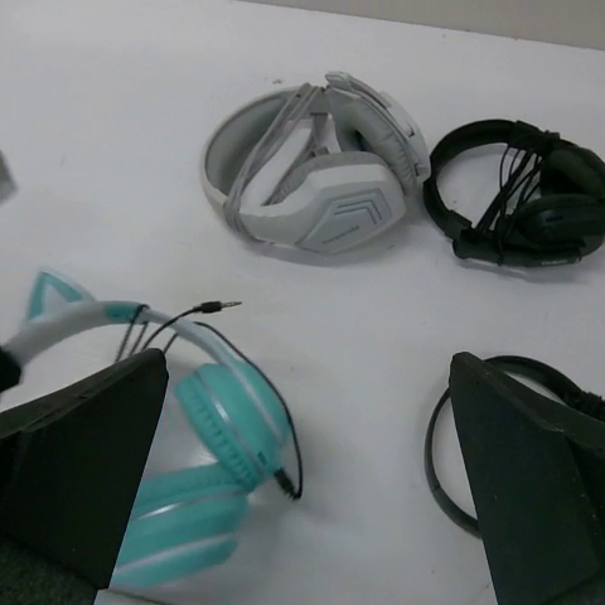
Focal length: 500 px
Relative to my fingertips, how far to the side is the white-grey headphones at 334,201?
I'd say 1.2 cm to the right.
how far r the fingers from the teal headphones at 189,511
Looks like 17.4 cm.
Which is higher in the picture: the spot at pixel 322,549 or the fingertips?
In the picture, the fingertips appear higher than the spot at pixel 322,549.
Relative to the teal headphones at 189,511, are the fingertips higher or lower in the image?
The fingertips are higher in the image.
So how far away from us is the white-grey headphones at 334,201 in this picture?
Around 42.2 cm.
